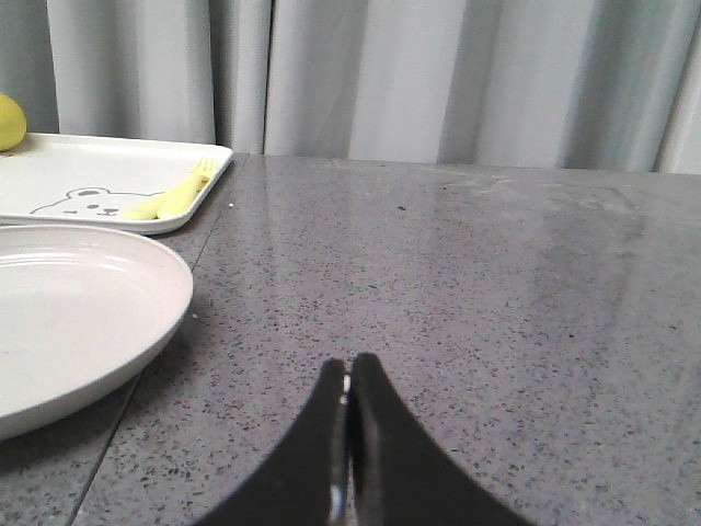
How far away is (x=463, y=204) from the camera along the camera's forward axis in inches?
21.77

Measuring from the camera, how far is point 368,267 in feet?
1.30

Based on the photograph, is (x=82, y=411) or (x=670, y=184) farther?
(x=670, y=184)

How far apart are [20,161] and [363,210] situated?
367 millimetres

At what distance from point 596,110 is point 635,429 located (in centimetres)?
57.8

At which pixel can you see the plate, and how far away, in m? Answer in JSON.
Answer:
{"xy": [77, 318], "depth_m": 0.309}

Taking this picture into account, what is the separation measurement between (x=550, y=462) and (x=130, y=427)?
0.18 metres

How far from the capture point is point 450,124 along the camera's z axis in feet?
2.30

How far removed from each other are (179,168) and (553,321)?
422 mm

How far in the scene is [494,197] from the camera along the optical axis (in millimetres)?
580

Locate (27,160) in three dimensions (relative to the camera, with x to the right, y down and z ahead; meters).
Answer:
(-0.338, -0.095, 0.577)

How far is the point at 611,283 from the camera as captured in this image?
40.0 centimetres

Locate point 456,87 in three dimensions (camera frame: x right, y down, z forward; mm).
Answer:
(137, -205, 680)

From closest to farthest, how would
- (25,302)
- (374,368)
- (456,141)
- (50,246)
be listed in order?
(374,368) → (25,302) → (50,246) → (456,141)

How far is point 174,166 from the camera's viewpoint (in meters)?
0.60

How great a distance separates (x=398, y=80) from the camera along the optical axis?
2.222 ft

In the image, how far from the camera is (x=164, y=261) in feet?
1.08

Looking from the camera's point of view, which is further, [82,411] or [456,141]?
[456,141]
